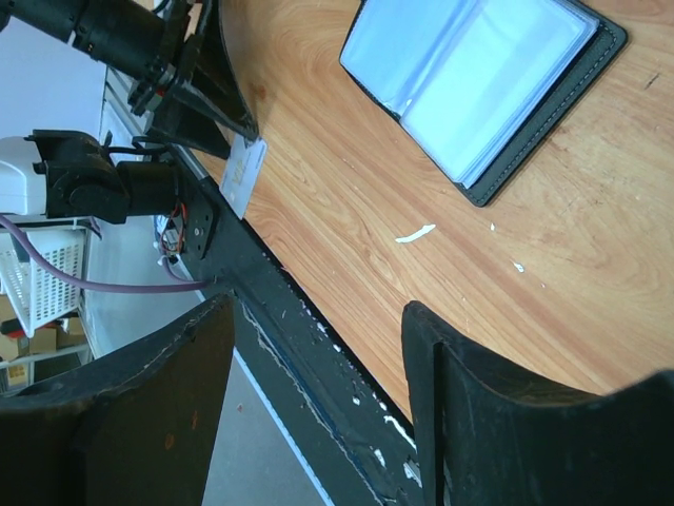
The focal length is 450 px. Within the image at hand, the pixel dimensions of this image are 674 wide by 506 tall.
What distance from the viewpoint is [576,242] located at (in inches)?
8.69

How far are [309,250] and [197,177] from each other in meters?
0.208

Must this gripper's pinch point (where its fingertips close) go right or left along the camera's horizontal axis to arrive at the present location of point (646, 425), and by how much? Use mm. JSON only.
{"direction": "right", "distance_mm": 31}

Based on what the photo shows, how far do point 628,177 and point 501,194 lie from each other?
0.199 ft

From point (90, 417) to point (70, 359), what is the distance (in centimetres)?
509.1

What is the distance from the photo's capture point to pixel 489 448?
0.199 feet

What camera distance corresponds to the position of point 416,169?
11.30 inches

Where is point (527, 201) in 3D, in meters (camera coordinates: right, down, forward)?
(0.100, -0.027, 0.237)

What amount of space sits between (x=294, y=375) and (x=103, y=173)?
0.899 ft

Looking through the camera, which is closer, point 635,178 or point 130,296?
point 635,178

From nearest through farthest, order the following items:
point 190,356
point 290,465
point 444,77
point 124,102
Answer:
point 190,356 < point 444,77 < point 290,465 < point 124,102

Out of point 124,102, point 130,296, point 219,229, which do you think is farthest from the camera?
point 130,296

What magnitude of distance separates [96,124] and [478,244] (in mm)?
720

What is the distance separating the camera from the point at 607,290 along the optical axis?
21.3cm

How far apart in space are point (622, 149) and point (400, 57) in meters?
0.136

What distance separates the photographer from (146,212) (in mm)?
509

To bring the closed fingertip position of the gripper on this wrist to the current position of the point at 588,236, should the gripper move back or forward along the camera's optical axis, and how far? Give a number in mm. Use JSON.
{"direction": "forward", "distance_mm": 67}

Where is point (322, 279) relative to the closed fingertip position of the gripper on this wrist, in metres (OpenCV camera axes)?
(-0.005, 0.005, 0.217)

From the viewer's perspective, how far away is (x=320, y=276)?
0.368 meters

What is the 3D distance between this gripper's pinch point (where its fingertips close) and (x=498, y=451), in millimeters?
96

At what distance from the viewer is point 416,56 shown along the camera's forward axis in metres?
0.266

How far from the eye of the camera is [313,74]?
1.150ft

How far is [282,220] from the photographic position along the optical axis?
39.8cm

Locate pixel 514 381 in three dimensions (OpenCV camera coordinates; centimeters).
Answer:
(3.1, 2.2, 7.8)

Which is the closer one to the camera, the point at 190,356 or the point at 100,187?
the point at 190,356

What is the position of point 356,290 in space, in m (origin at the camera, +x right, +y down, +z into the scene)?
(0.014, 0.028, 0.338)

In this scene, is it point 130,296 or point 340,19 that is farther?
point 130,296
